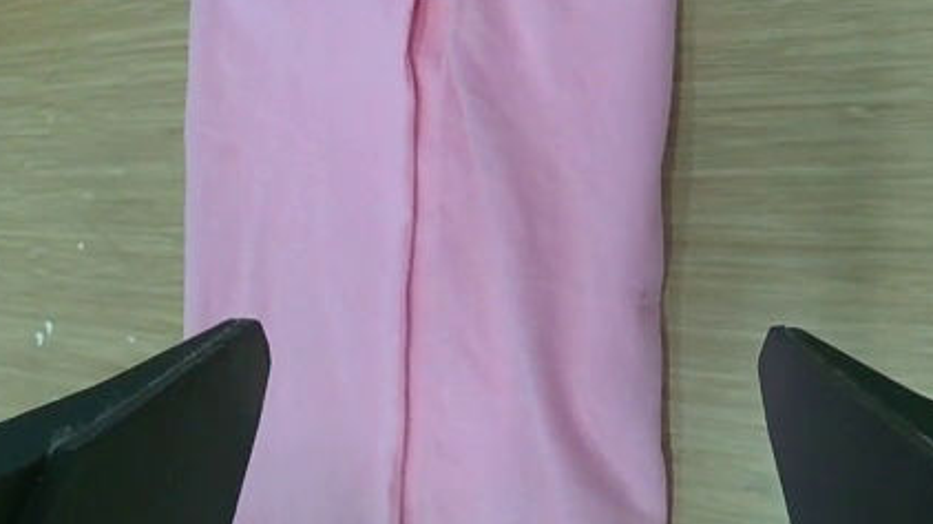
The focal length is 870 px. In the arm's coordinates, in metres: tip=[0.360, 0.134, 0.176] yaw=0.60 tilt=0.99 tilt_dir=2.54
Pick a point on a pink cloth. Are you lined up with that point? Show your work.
Pink cloth: at (434, 14)
Where the gripper would land, going straight down: (740, 306)
Gap right in the picture ~ -0.121 m
Gap up in the picture ~ 0.112 m
Picture right, in the arm's axes = (cos(yaw), sin(yaw)) = (cos(0.60), sin(0.60)) = (0.825, 0.565)
Picture up, in the arm's axes = (-sin(yaw), cos(yaw)) = (-0.565, 0.825)
Move = gap right * picture right + gap up * picture up = -0.121 * (0.825, 0.565) + 0.112 * (-0.565, 0.825) = (-0.163, 0.024) m
Target = tip + move = (0.360, 0.134) + (-0.163, 0.024) = (0.197, 0.158) m
Distance to move = sqrt((-0.163)**2 + 0.024**2) = 0.165 m
Lined up (within 0.02 m)? 0.165 >= 0.02, so no
